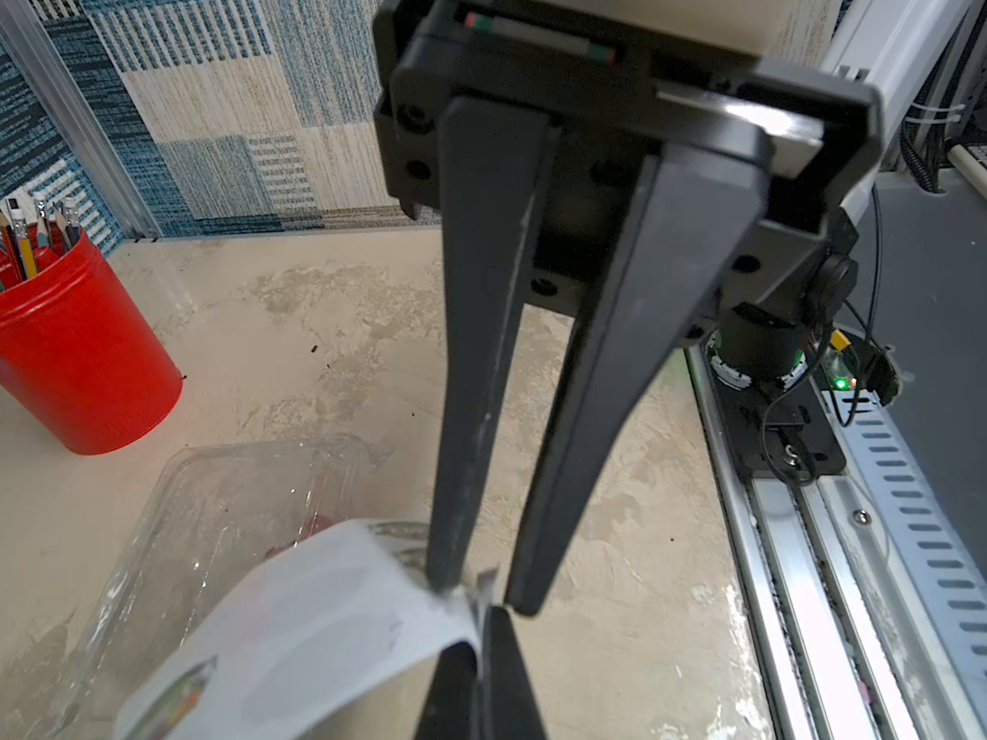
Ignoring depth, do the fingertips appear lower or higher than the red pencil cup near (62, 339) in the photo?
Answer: lower
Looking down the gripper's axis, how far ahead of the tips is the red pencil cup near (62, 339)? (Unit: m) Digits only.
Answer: 0.281
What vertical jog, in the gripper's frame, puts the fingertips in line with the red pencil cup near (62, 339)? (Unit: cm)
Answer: down 8.4
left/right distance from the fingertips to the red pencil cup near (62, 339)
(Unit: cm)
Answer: left 31.4
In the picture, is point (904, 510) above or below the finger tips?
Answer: above
